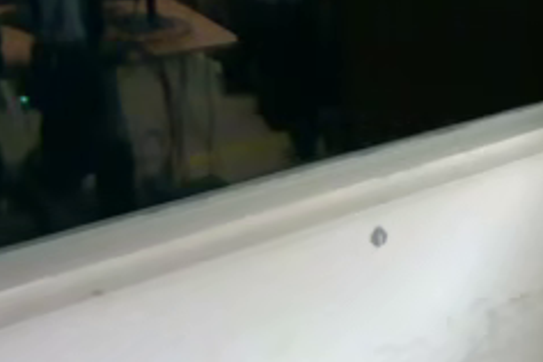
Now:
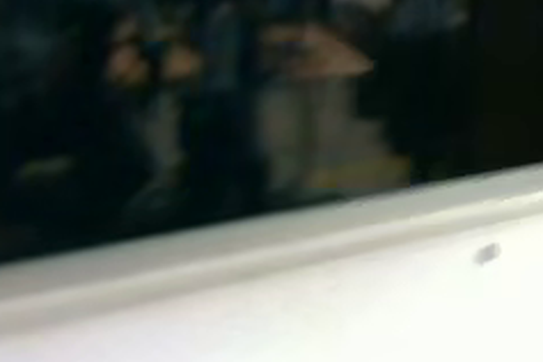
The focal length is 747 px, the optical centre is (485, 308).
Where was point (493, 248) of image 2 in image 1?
[385, 228]
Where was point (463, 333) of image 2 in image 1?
[362, 321]
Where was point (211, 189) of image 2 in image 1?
[67, 187]
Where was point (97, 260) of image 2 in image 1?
out of view
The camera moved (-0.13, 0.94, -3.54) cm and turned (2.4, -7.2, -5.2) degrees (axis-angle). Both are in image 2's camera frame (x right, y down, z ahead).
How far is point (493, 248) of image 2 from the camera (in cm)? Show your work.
Match in image 1: (385, 228)
Lens distortion: small
Corrected for the turn = (385, 228) rotated by (-2.4, 7.2, 5.2) degrees = (486, 256)
Parallax in y = 256 - 248 = 8 px, too small to triangulate
Estimated depth: about 75.7 cm
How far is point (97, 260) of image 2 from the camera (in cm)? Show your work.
Match in image 1: out of view, so can't triangulate
Estimated depth: about 58.5 cm
